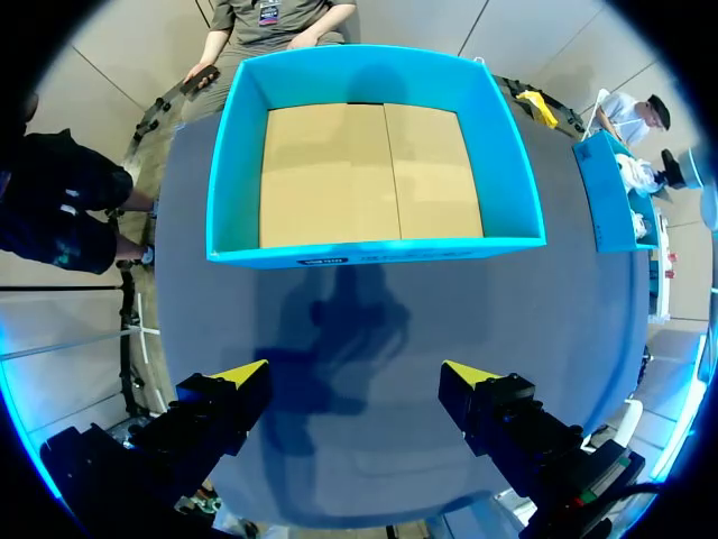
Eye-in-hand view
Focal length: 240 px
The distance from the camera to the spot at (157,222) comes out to 33.3 centimeters.
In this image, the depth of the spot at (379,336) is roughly 34.4 centimeters.
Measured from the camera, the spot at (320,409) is 33.7 centimeters away.
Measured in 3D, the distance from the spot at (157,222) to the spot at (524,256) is 70.1 centimeters.
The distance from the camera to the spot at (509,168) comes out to 25.1 centimeters.
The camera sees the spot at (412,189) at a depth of 34.7 centimeters.
